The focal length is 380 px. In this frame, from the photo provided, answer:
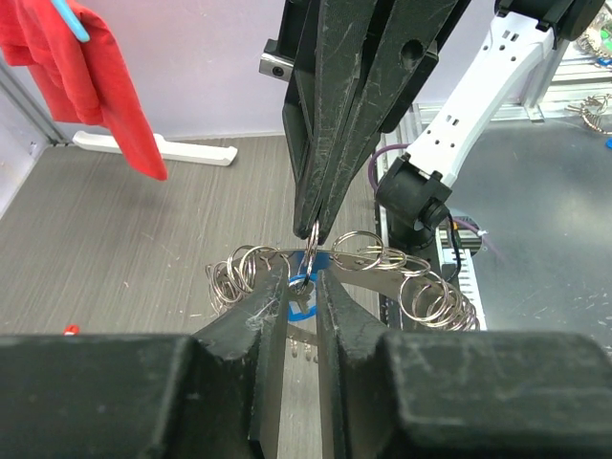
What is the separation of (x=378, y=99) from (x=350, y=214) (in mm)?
482

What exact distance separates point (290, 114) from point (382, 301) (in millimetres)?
391

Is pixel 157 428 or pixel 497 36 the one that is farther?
pixel 497 36

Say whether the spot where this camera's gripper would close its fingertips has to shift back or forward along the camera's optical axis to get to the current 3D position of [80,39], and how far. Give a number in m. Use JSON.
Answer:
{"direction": "forward", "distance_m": 0.206}

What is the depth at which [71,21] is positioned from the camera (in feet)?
1.13

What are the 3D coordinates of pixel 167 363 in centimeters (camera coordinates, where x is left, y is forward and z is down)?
(1.3, 3.4, 1.2)

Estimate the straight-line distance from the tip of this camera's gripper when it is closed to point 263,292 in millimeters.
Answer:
39

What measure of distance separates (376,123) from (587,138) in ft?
2.28

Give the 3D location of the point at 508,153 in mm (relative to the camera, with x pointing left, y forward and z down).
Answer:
(-353, 649, -136)

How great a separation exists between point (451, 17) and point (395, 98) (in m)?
0.05

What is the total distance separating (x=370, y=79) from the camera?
0.14 m

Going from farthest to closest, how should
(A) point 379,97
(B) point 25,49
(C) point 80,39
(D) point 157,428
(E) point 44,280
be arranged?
(E) point 44,280, (B) point 25,49, (C) point 80,39, (A) point 379,97, (D) point 157,428

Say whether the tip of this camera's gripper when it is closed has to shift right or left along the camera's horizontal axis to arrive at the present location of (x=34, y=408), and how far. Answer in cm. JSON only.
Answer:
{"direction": "left", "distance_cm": 2.1}

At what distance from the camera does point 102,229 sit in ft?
2.17

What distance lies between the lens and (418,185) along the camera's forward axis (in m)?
0.46

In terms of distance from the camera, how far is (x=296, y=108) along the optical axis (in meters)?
0.19

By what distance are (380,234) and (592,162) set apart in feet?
1.25

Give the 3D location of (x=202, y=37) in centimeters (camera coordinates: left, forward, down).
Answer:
(18.2, 65.1, -33.8)

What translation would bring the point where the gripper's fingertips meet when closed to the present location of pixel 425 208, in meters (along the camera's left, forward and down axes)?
(-0.148, 0.309, -0.044)

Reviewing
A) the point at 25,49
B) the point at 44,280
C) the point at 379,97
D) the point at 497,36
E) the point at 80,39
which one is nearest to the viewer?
the point at 379,97

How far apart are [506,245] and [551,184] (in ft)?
0.49

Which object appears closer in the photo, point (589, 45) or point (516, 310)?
point (516, 310)

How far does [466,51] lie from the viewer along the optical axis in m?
0.66

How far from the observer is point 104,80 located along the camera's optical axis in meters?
0.42

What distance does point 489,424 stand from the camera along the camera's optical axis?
0.101 ft

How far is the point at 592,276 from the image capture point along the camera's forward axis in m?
0.51
